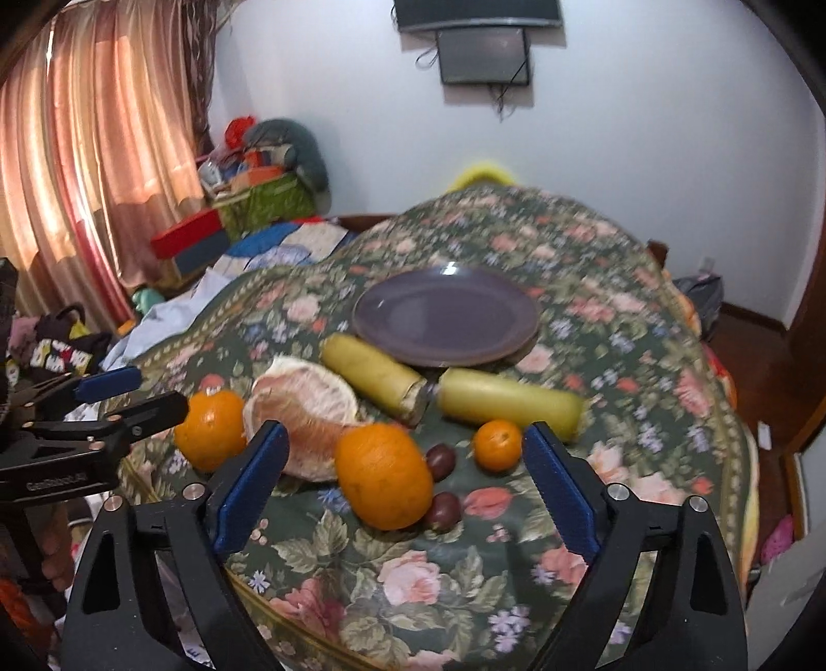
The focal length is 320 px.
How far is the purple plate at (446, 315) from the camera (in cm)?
32.9
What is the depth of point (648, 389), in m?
0.238
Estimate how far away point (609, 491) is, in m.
0.065
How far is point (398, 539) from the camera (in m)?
0.159
